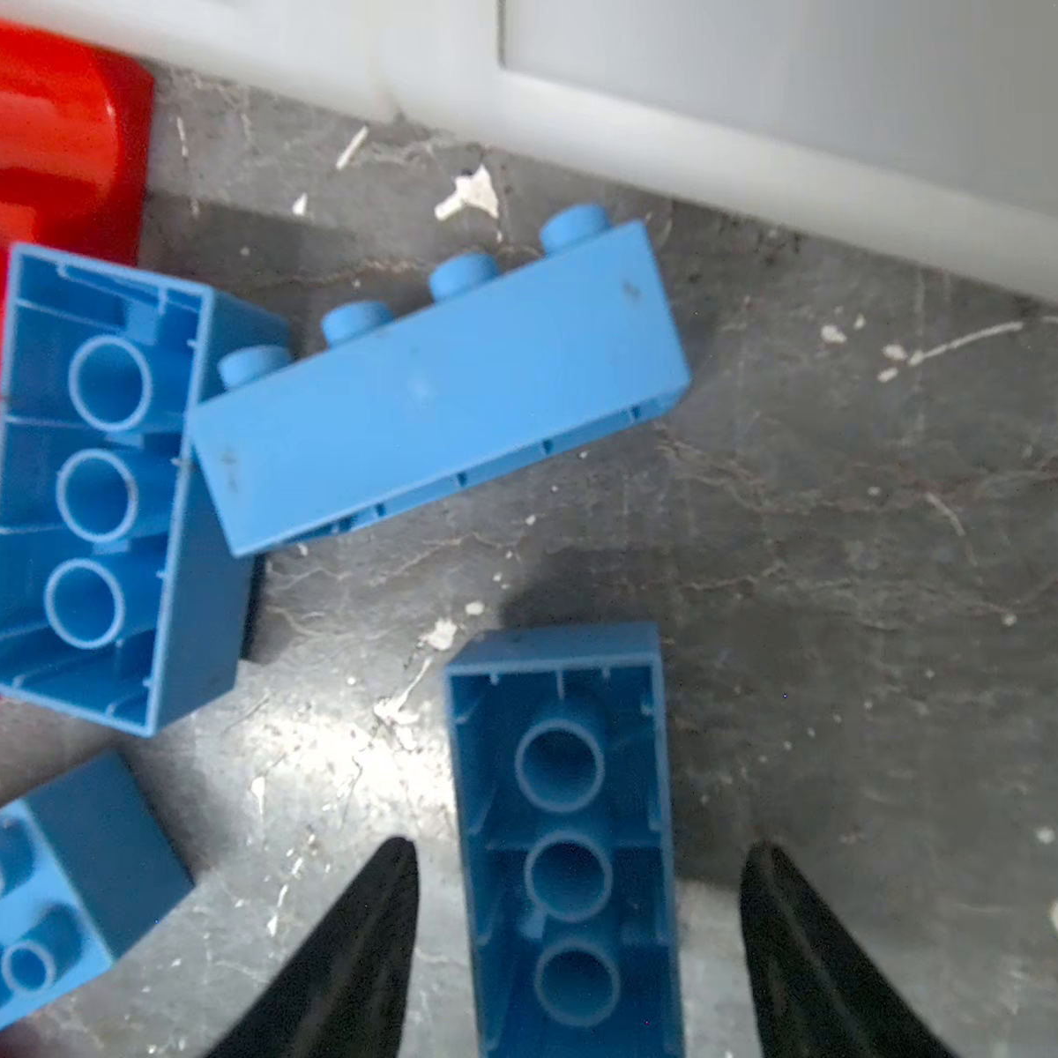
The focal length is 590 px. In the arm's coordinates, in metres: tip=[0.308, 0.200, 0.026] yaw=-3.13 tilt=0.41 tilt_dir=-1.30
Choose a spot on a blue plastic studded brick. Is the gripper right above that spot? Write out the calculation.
Blue plastic studded brick: pixel (569, 787)
Where the gripper would land: (578, 867)
Gap right in the picture ≈ -0.001 m
Gap up in the picture ≈ 0.015 m
Picture right, in the arm's axes = (cos(yaw), sin(yaw)) = (cos(-3.13), sin(-3.13)) = (-1.000, -0.012)
Picture up, in the arm's axes = (-sin(yaw), cos(yaw)) = (0.012, -1.000)
Move = gap right * picture right + gap up * picture up = -0.001 * (-1.000, -0.012) + 0.015 * (0.012, -1.000) = (0.001, -0.015) m
New position = tip + move = (0.308, 0.200) + (0.001, -0.015) = (0.309, 0.185) m
Distance to move = sqrt(0.001^2 + (-0.015)^2) = 0.015 m
Lined up (within 0.02 m)? 0.015 < 0.02, so yes
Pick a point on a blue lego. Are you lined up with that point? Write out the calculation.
Blue lego: pixel (28, 901)
Where the gripper would land: (578, 867)
Gap right in the picture ≈ -0.096 m
Gap up in the picture ≈ -0.010 m
Picture right, in the arm's axes = (cos(yaw), sin(yaw)) = (cos(-3.13), sin(-3.13)) = (-1.000, -0.012)
Picture up, in the arm's axes = (-sin(yaw), cos(yaw)) = (0.012, -1.000)
Move = gap right * picture right + gap up * picture up = -0.096 * (-1.000, -0.012) + (-0.010) * (0.012, -1.000) = (0.096, 0.011) m
New position = tip + move = (0.308, 0.200) + (0.096, 0.011) = (0.404, 0.211) m
Distance to move = sqrt(0.096^2 + 0.011^2) = 0.097 m
Lined up (within 0.02 m)? 0.097 >= 0.02, so no
